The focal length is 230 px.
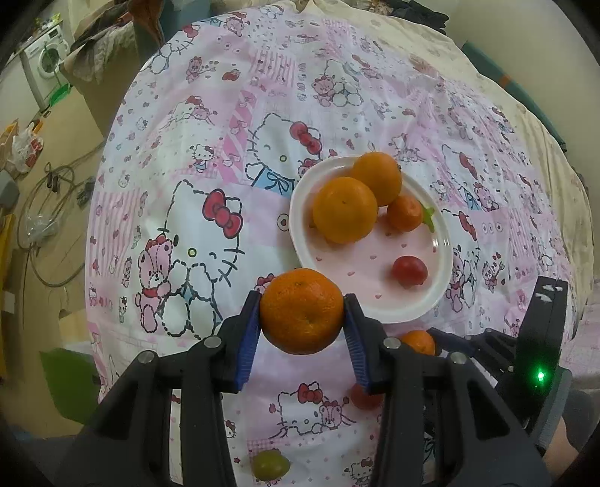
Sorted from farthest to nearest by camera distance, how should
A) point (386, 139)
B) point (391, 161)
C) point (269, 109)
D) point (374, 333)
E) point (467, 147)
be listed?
point (467, 147) > point (386, 139) > point (269, 109) > point (391, 161) > point (374, 333)

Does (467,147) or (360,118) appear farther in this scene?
(467,147)

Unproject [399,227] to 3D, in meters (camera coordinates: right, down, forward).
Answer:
(0.111, -0.014, 0.245)

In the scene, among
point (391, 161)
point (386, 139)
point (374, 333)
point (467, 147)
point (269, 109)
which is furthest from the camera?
point (467, 147)

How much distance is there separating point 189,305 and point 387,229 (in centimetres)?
22.4

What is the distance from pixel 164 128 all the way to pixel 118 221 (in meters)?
0.125

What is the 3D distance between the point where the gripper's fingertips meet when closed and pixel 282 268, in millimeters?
79

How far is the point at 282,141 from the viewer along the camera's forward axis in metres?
0.269

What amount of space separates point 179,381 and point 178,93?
336 millimetres

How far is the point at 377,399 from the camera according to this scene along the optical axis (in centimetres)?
17.1

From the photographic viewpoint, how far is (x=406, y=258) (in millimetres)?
223

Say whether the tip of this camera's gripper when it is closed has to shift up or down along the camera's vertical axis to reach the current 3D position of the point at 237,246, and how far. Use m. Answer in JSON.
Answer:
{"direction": "up", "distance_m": 0.030}

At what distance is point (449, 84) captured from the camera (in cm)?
50.4

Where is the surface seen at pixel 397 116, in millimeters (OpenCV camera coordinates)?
(173, -224, 348)

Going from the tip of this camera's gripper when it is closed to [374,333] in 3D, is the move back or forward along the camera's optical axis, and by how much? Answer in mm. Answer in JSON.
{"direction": "back", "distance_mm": 48}

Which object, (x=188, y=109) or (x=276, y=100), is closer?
(x=188, y=109)

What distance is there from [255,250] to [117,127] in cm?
24.6

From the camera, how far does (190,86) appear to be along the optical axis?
247mm

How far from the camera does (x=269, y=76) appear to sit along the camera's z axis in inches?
11.90

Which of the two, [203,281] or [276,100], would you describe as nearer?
[203,281]

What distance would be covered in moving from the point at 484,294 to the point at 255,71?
49.0 cm

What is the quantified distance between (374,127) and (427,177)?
0.364 feet

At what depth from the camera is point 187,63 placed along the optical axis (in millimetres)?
240

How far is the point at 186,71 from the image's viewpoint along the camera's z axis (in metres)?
0.246

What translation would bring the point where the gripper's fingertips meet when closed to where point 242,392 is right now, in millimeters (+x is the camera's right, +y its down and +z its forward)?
(-48, 88, 23)

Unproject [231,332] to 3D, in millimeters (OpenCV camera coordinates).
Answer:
(-27, 36, 83)

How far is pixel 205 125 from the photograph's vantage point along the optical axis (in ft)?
0.756
